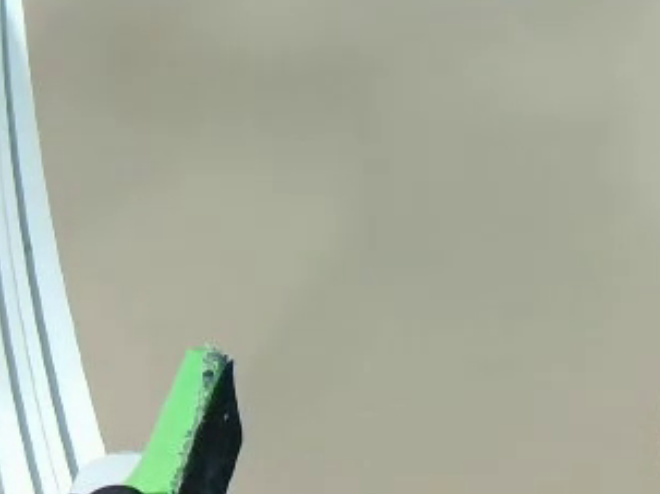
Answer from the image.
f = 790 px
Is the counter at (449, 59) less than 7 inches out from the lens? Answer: Nope
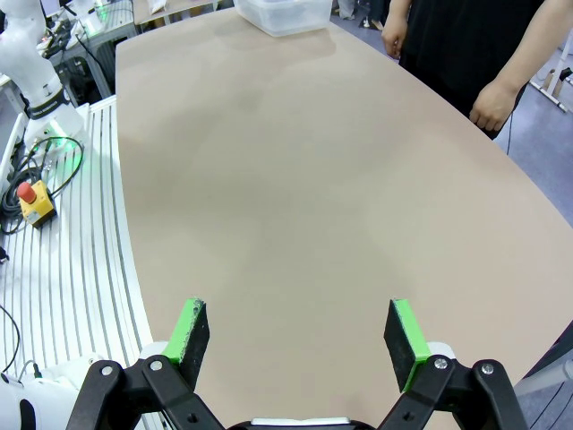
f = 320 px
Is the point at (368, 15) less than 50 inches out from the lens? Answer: Nope
